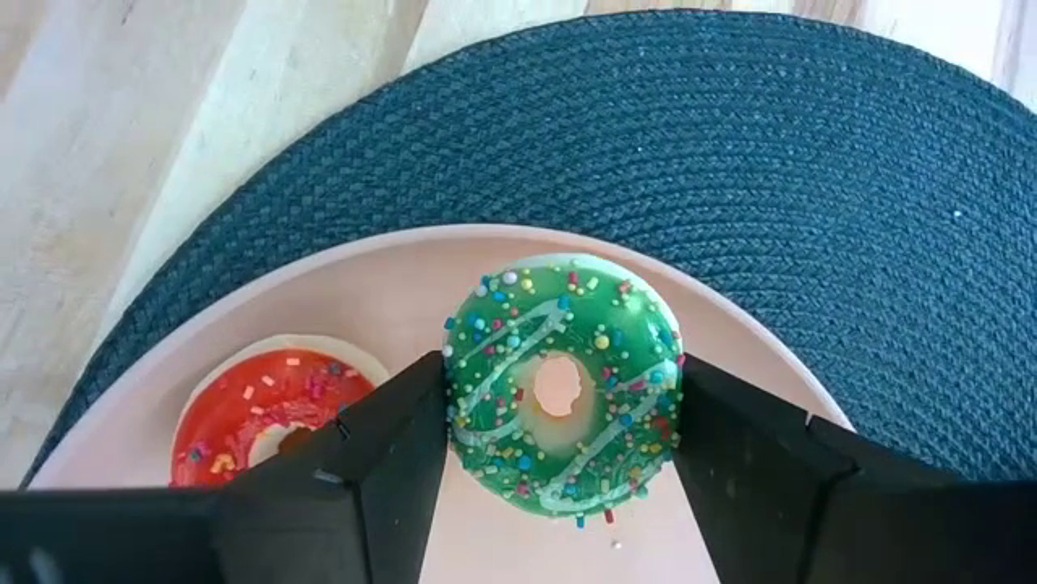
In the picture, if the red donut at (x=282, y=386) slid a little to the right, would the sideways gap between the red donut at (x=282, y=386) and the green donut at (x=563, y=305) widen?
no

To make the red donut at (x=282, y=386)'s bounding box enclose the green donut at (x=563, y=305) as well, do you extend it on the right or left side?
right

